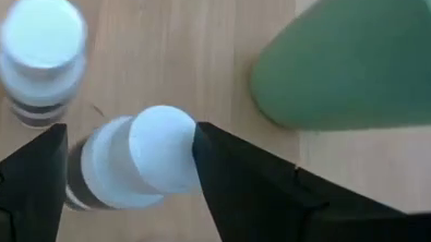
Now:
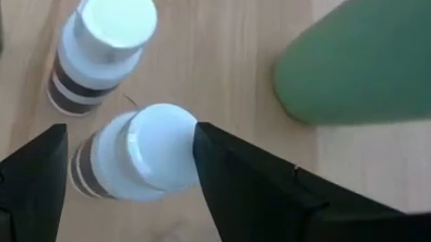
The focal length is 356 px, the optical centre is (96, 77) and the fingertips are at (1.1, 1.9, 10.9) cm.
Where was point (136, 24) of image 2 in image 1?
[61, 42]
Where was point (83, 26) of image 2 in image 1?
[4, 47]
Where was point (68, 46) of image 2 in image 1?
[2, 65]
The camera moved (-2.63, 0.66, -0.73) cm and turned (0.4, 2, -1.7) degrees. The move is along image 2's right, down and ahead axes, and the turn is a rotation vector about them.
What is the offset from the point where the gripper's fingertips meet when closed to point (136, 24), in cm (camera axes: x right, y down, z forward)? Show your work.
In image 1: (61, 42)
Lens distortion: small
Corrected for the turn = (61, 42) rotated by (-0.4, -2, 1.7) degrees = (49, 43)
Shift in x = 49 - 136 = -87 px
Pixels from centre = 49 - 96 = -47 px
Depth = (focal length × move right - pixels from centre × move ahead) / shift = (356 × (-2.63) - (-47) × (-0.73)) / (-87) = (-936.28 - 34.31) / (-87) = -970.59 / (-87) = 11.2 cm
Right of the camera = (x - centre x) × depth / focal length = (136 - 96) × 11.2 / 356 = 1.3 cm
Down from the camera = (y - centre y) × depth / focal length = (24 - 77) × 11.2 / 356 = -1.7 cm
Offset = (right, down, depth) - fingertips = (1.3, -1.7, 11.2) - (1.1, 1.9, 10.9) = (0.2, -3.6, 0.3) cm
Between the fingers? no
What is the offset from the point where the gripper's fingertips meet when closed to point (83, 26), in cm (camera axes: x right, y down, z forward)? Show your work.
In image 1: (4, 47)
Lens distortion: small
Corrected for the turn = (4, 47) rotated by (-0.4, -2, 1.7) degrees = (-8, 46)
Shift in x = -8 - 83 = -91 px
Pixels from centre = -8 - 96 = -104 px
Depth = (focal length × move right - pixels from centre × move ahead) / shift = (356 × (-2.63) - (-104) × (-0.73)) / (-91) = (-936.28 - 75.92) / (-91) = -1012.2 / (-91) = 11.1 cm
Right of the camera = (x - centre x) × depth / focal length = (83 - 96) × 11.1 / 356 = -0.4 cm
Down from the camera = (y - centre y) × depth / focal length = (26 - 77) × 11.1 / 356 = -1.6 cm
Offset = (right, down, depth) - fingertips = (-0.4, -1.6, 11.1) - (1.1, 1.9, 10.9) = (-1.5, -3.5, 0.2) cm
Between the fingers? no
